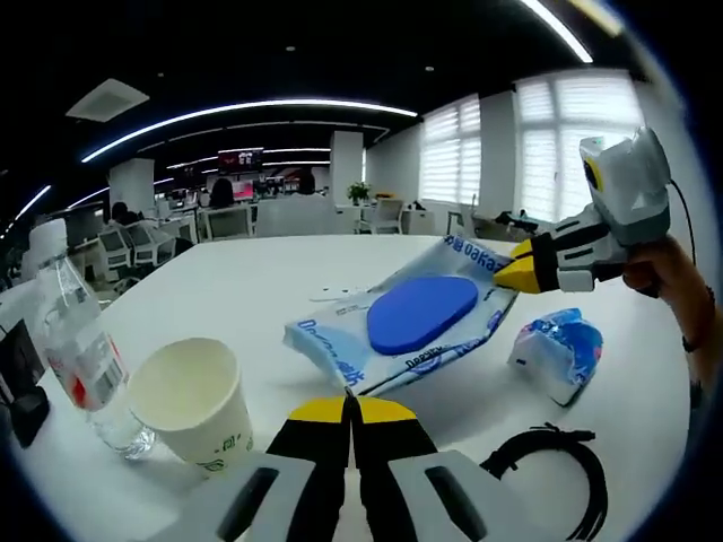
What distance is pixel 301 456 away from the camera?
0.192ft

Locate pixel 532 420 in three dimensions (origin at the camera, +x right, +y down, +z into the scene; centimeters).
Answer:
(16.2, 12.4, 15.2)

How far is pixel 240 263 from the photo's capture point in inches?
22.07

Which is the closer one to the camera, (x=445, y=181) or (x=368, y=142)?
(x=445, y=181)

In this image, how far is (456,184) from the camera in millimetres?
3378

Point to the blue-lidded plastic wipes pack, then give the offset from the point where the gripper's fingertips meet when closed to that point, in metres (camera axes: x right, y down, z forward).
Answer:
(420, 316), offset (0.052, -0.027, 0.060)

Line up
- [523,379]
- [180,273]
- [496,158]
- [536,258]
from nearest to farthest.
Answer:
[536,258] < [523,379] < [180,273] < [496,158]

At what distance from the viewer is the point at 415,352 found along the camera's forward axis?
0.512 feet

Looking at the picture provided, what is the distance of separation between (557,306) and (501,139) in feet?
9.97

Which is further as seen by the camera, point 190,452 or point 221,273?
point 221,273

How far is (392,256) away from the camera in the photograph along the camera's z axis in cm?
66.5

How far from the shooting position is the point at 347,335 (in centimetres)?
17.8

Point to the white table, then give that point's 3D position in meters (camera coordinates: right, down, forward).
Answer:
[249, 282], at (-0.217, -0.008, 0.443)

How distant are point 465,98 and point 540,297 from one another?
409.1 cm

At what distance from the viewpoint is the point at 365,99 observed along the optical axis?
11.275 feet

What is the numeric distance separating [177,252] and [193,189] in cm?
129.6

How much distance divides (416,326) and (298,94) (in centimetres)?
451.5

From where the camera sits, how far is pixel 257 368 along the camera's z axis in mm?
222

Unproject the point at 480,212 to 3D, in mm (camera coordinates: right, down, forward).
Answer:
(1677, -1012, 2871)
